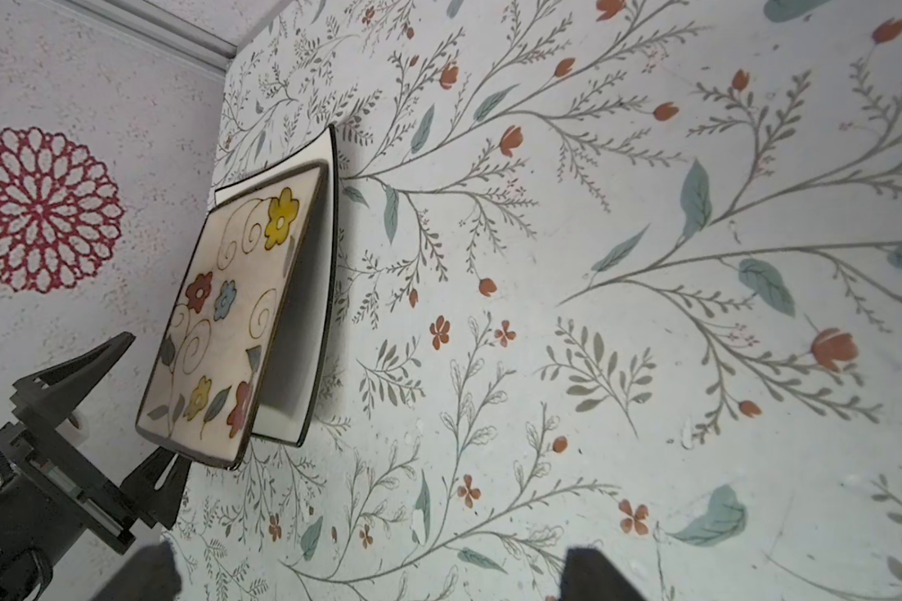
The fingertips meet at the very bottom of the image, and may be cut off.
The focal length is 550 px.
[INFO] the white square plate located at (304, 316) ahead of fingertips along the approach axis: 28 centimeters.
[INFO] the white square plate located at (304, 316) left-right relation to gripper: Left.
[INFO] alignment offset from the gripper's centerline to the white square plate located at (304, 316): Left 4 centimeters and down 12 centimeters.
